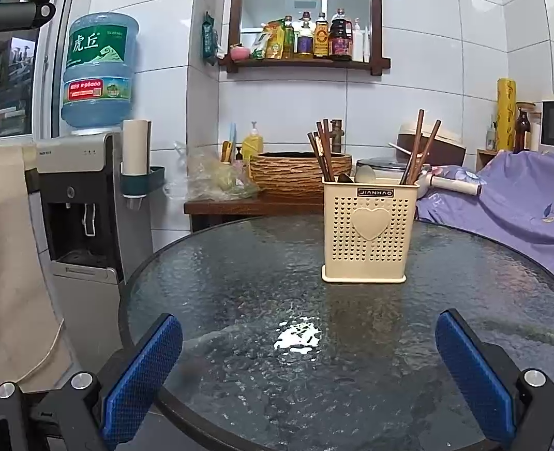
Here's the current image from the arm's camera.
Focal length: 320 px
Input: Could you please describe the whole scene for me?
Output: This is an indoor kitchen or dining area with a round, dark, textured glass table holding a cream perforated holder full of utensils. A water dispenser stands to the left, and a wooden shelf of bottles hangs on the white tiled wall behind. Two blue-padded gripper fingers reach in from the lower corners.
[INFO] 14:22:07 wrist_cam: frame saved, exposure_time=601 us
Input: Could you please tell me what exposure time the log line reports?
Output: The log line reports an exposure time of 601 us.
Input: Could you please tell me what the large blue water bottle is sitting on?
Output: On top of the water dispenser
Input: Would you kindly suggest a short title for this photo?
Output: Robot gripper at a kitchen table
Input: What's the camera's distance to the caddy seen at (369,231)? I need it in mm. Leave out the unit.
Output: 457
